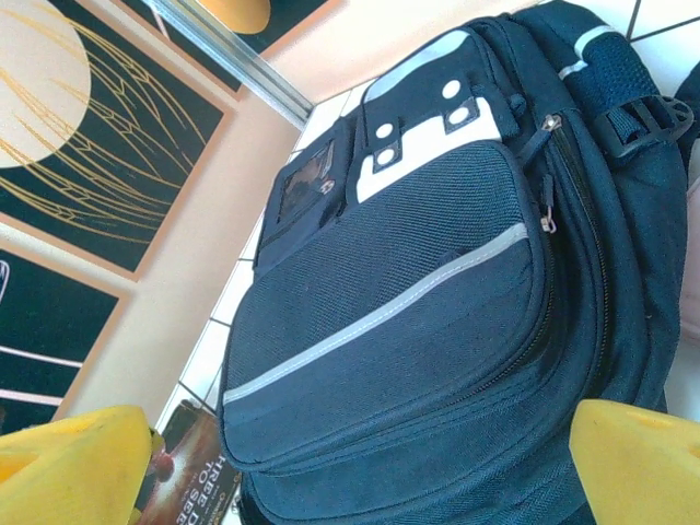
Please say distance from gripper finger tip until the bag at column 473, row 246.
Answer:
13.8cm in a straight line.
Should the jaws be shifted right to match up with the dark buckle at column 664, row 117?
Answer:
yep
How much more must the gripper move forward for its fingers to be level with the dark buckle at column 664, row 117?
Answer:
Roughly 15.7cm ahead of the tips.
